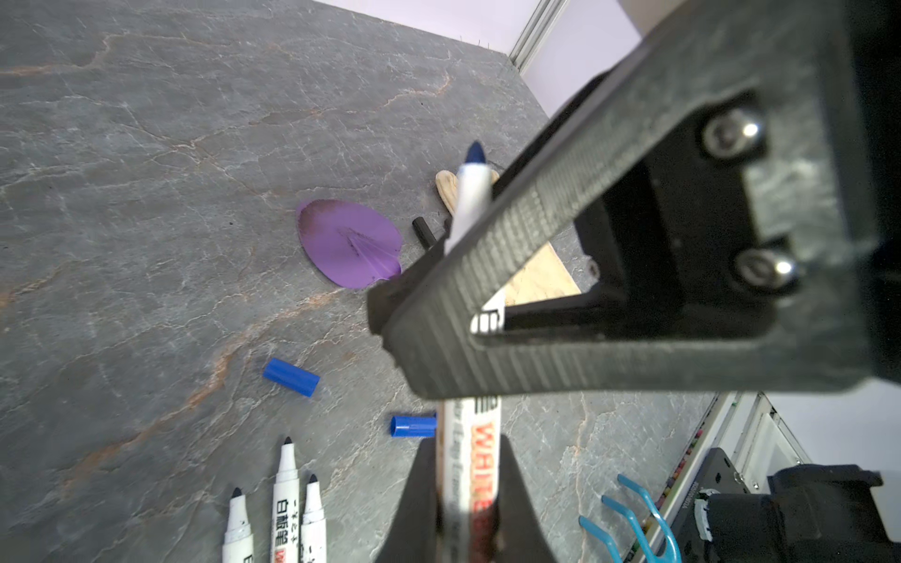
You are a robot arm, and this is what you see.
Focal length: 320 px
[request] As a diptych made by cutting this image in two, which panel shows the blue cap at (x=279, y=372), left or right?
[a] right [b] left
[reply] b
[request] Would someone who claims the blue cap at (x=279, y=372) lies left of the image centre be mistaken?
[a] no [b] yes
[reply] a
[request] With scissors working down from the picture's top, which of the blue cap at (x=279, y=372) or the purple trowel do they reach first?
[a] the blue cap [b] the purple trowel
[reply] b
